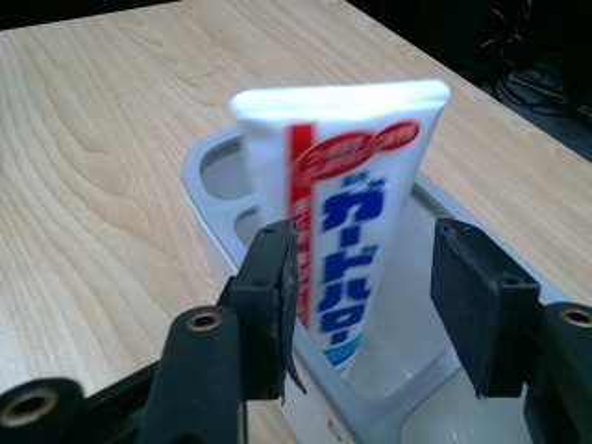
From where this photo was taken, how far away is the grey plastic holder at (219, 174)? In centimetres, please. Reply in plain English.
Approximately 15.8 cm.
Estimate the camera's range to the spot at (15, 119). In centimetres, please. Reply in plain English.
Roughly 33.6 cm.
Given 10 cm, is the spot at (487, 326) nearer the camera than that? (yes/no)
Yes
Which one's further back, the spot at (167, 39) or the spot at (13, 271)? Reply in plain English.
That's the spot at (167, 39).
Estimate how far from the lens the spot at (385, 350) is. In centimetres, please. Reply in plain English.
I'd estimate 21.7 cm.
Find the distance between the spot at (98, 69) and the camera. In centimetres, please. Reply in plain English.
Around 38.8 cm.
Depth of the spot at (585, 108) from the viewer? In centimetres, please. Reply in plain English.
Around 157.7 cm.
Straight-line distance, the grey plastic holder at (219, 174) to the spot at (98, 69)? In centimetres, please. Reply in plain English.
Around 30.1 cm.
